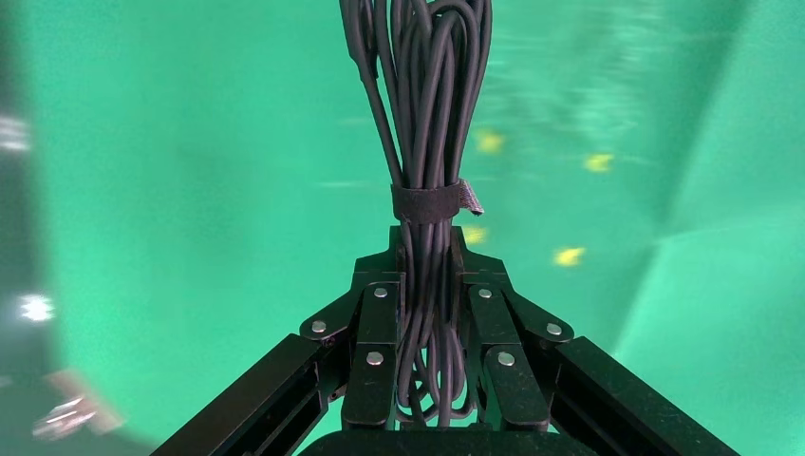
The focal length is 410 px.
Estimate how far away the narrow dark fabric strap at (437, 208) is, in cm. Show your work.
Real size ≈ 1.1 cm
Opposite edges: (436, 188), (439, 222)
Apparent size = √((439 − 436)² + (222 − 188)²) = 34 px
Distance = focal length × real size ÷ apparent size = 410 × 1.1 ÷ 34 = 13.3 cm
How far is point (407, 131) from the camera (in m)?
0.128
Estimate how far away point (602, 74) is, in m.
0.228
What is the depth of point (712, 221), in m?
0.244
